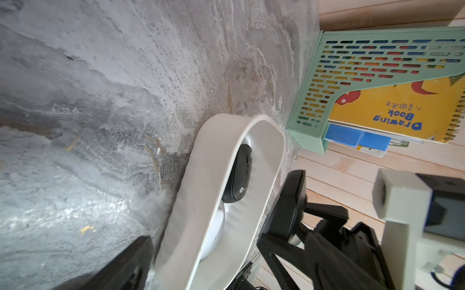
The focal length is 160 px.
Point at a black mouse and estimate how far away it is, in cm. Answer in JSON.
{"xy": [239, 175], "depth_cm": 25.1}
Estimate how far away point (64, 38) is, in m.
0.092
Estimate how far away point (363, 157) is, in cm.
63.6
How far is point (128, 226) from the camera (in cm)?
16.0
